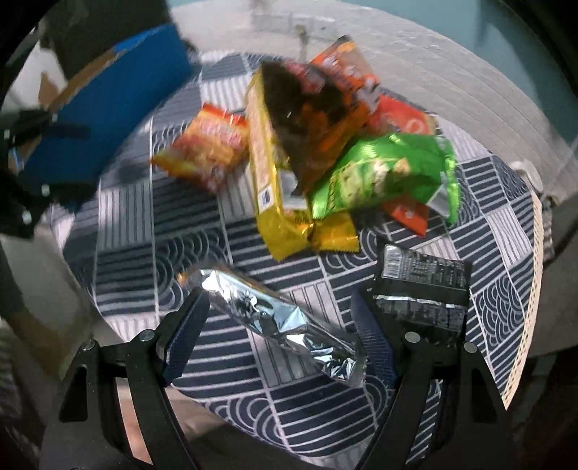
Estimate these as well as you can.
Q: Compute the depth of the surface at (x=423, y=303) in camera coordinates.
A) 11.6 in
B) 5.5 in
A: B
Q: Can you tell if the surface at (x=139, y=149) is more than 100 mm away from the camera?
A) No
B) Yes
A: B
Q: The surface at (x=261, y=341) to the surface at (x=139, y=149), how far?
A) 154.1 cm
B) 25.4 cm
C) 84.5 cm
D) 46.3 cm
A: B
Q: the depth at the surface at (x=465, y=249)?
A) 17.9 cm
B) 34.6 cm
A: A
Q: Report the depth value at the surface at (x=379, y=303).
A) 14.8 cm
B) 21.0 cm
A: A
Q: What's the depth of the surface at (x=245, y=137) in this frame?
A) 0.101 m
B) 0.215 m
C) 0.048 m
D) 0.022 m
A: B
